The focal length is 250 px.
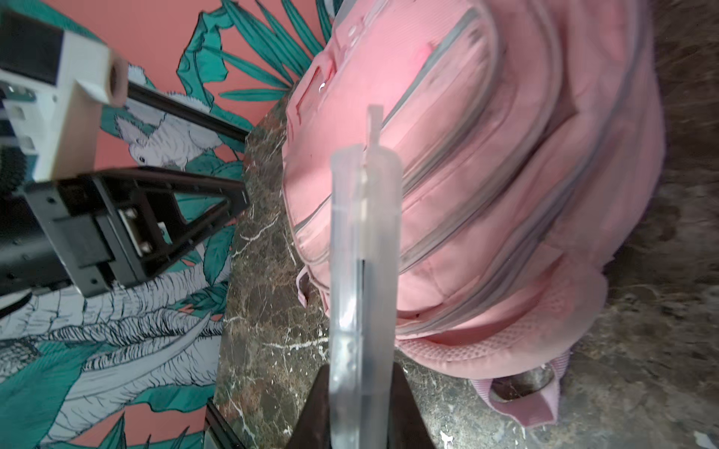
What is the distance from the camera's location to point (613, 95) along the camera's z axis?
0.389 ft

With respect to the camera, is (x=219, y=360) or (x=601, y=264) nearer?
(x=601, y=264)

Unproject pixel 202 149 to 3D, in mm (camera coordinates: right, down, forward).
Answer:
(-457, -232, 743)

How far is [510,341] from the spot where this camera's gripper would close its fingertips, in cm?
9.7

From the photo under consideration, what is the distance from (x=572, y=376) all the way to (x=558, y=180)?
0.124m

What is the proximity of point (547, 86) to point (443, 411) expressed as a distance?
0.235m

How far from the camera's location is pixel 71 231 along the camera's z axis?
5.32 inches

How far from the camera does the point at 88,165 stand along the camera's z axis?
0.563ft

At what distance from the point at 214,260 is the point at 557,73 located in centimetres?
80.5

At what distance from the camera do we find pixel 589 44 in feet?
0.413

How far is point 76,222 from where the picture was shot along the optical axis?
0.136 meters

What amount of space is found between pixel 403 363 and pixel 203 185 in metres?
0.232

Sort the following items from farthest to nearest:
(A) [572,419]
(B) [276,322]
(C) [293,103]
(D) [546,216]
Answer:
(B) [276,322], (C) [293,103], (A) [572,419], (D) [546,216]

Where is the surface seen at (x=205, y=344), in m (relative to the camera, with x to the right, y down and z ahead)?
(-0.416, 0.286, 0.689)

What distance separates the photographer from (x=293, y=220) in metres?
0.266

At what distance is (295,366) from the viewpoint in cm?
39.7

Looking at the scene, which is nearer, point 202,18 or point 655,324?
point 655,324

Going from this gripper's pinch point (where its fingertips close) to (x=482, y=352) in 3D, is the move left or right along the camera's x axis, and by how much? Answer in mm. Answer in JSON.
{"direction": "right", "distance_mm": 76}

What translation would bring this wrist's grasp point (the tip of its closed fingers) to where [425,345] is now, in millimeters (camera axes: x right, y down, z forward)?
(51, 27, 89)

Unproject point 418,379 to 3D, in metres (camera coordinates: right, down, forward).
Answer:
(0.059, 0.130, 0.240)

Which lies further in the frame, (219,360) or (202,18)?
(219,360)

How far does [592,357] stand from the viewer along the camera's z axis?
0.157m

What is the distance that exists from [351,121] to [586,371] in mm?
235

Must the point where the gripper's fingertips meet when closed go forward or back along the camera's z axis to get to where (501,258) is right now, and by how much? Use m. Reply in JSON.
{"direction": "forward", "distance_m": 0.045}

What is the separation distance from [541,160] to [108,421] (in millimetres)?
872

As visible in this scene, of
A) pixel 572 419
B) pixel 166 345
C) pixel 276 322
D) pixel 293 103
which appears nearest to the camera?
pixel 572 419

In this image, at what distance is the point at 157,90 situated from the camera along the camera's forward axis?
65.5 centimetres
